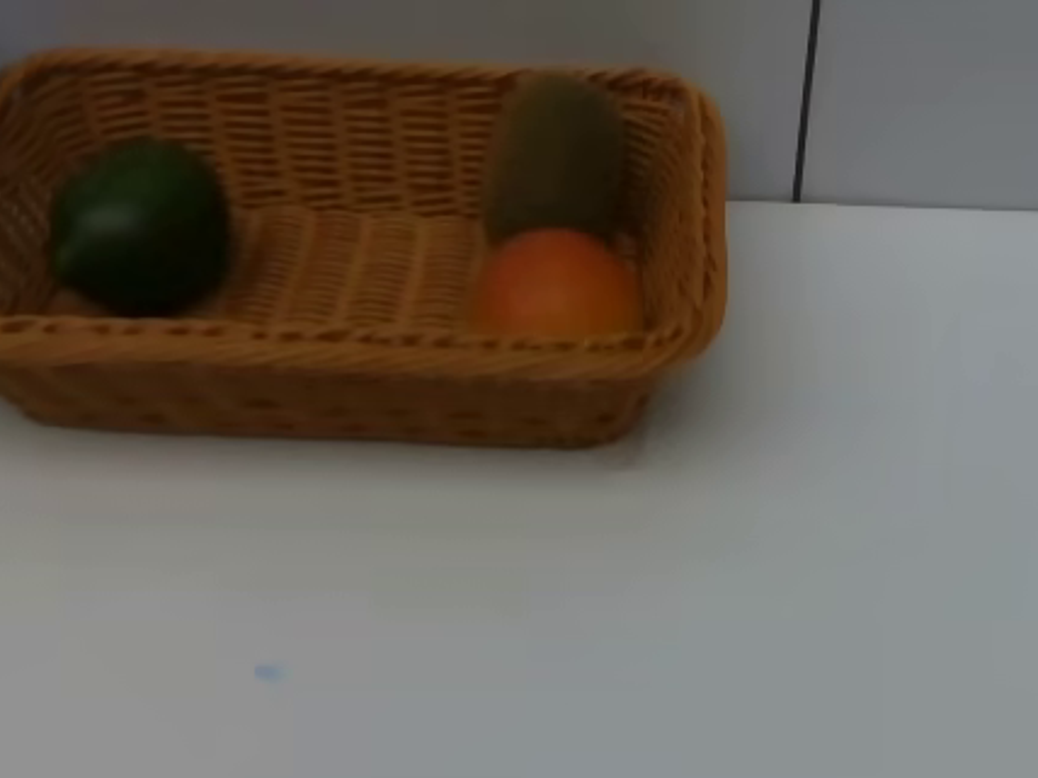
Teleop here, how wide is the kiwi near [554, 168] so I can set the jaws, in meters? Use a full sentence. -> The kiwi near [554, 168] is approximately 0.054 m in width.
